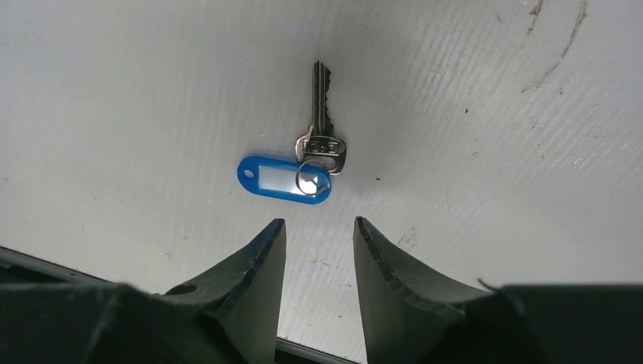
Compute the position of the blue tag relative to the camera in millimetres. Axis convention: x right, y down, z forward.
(-29, -5, 168)
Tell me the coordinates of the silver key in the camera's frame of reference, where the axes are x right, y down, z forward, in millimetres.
(-1, -18, 157)
